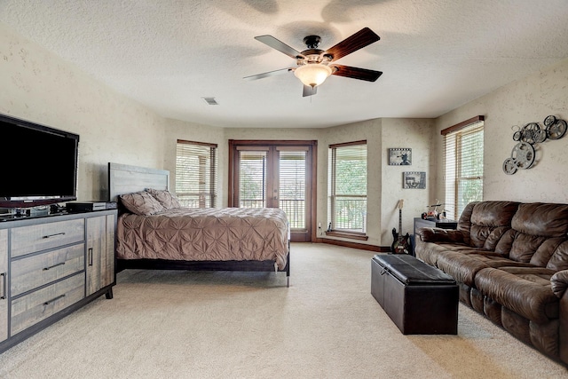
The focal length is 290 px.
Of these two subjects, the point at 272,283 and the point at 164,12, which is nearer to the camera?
the point at 164,12

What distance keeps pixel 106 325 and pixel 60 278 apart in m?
0.53

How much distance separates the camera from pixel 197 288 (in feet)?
11.1

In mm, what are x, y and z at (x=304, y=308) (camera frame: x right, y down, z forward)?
(201, 1145, 2801)

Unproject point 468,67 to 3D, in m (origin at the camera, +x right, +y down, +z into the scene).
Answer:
(1.98, -1.32, 3.13)

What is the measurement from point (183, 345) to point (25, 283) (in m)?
1.19

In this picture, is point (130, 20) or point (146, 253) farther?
point (146, 253)

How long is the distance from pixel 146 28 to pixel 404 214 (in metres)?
4.89

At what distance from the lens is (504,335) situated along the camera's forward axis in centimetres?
228

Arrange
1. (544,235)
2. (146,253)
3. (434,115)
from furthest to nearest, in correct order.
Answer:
(434,115), (146,253), (544,235)

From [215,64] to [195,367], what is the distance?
9.20ft

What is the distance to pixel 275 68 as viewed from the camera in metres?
3.23

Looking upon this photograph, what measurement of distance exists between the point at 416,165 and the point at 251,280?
3.76 meters

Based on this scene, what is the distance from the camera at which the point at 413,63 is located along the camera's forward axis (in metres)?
3.07

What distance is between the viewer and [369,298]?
10.00 ft

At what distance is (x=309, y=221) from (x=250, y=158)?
188 centimetres

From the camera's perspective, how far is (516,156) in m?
3.51

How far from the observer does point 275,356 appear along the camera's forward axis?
6.53ft

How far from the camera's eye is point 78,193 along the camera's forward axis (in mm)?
3381

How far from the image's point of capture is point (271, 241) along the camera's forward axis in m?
3.32

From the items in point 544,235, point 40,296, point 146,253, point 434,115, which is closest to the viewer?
point 40,296

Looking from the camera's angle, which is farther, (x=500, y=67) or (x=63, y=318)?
(x=500, y=67)

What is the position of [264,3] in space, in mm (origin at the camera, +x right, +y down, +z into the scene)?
(-138, -1346, 2111)
